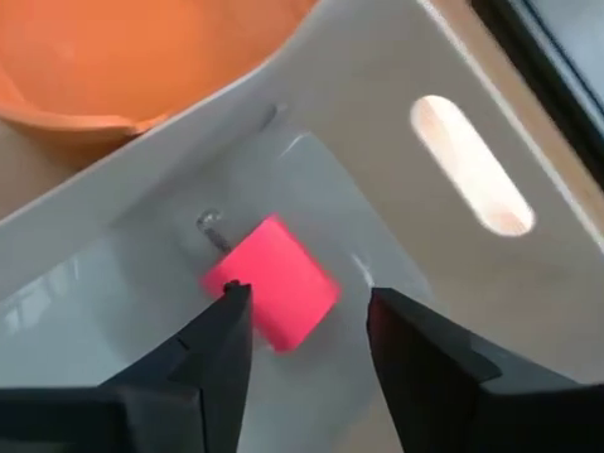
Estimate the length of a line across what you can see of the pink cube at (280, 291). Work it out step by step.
Real span ≈ 3.8 cm
Endpoints: (236, 247), (315, 326)
Span in pixels = sqrt((315 - 236)^2 + (326 - 247)^2) = 112 px
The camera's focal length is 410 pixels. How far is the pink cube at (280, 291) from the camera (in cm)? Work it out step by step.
Depth = focal length * real span / span in pixels = 410 * 3.8 / 112 = 13.9 cm
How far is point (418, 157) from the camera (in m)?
0.159
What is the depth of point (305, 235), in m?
0.181
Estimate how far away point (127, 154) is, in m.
0.111
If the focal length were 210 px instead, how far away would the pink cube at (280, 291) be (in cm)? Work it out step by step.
Depth = focal length * real span / span in pixels = 210 * 3.8 / 112 = 7.1 cm
